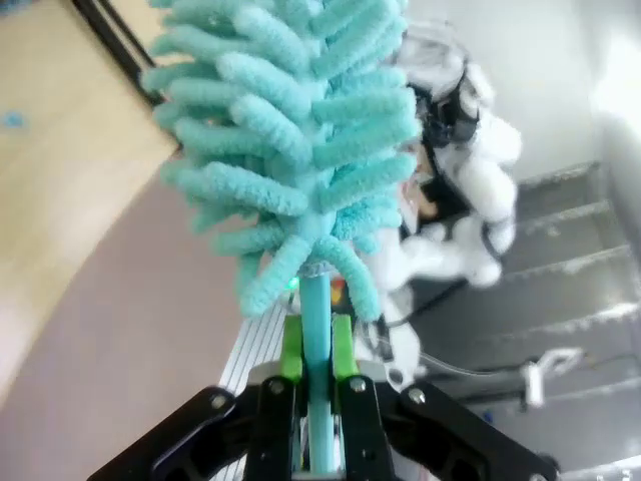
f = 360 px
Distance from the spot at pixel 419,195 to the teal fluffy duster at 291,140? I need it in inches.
about 97.9 inches

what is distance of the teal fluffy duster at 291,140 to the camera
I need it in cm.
about 8.6 centimetres

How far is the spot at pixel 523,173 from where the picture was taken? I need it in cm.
about 365.2 centimetres

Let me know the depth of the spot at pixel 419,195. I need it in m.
about 2.456 metres

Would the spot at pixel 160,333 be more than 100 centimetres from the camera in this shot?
no

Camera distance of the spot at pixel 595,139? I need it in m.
about 3.054 metres

